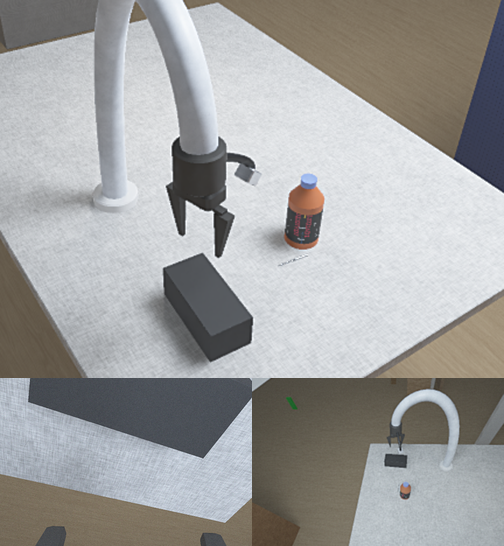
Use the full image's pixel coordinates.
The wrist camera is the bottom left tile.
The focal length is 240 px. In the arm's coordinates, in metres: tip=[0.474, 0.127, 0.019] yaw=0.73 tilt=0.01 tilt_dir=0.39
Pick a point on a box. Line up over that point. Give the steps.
Box: at (151, 406)
Going straight down, the gripper lands at: (135, 411)
Error right in the picture ≈ 0.012 m
Error up in the picture ≈ 0.005 m
Picture right, in the arm's axes = (cos(yaw), sin(yaw)) = (cos(0.73), sin(0.73)) = (0.745, 0.667)
Picture up, in the arm's axes = (-sin(yaw), cos(yaw)) = (-0.667, 0.745)
Move = error right * picture right + error up * picture up = 0.012 * (0.745, 0.667) + 0.005 * (-0.667, 0.745) = (0.006, 0.012) m
Target = tip + move = (0.474, 0.127) + (0.006, 0.012) = (0.480, 0.139) m
Distance to move = sqrt(0.006^2 + 0.012^2) = 0.013 m
Already lined up (within 0.02 m)? 0.013 < 0.02, so yes
